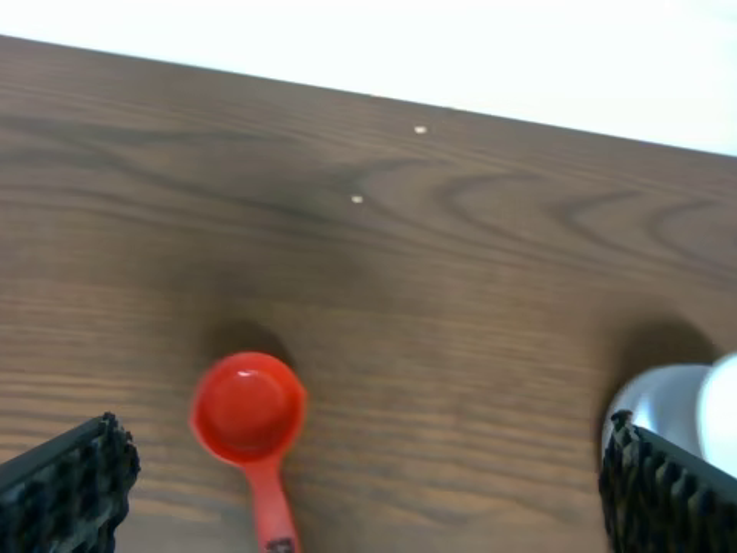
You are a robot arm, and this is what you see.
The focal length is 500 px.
<question>For this image, determine the depth of pixel x=521, y=441.</question>
<answer>Approx. 352 millimetres.</answer>
<question>What's the z-distance of pixel x=77, y=266 from the camera?</question>
<answer>Approx. 342 millimetres.</answer>
<question>depth from camera for the bare table at x=493, y=277</question>
<answer>Approx. 404 millimetres.</answer>
<question>Say how much deeper pixel x=389, y=323 sits than pixel x=161, y=458.</question>
<answer>Approx. 66 millimetres.</answer>
<question>I'm trying to figure out how much farther back pixel x=343, y=197 is than pixel x=232, y=515. Any idea?</question>
<answer>Approx. 109 millimetres.</answer>
<question>Give me the depth of pixel x=395, y=533.</question>
<answer>Approx. 312 millimetres.</answer>
<question>How far would I have to move to get from pixel x=389, y=323 to the bare table at x=493, y=277 in a straight line?</question>
<answer>Approx. 99 millimetres.</answer>
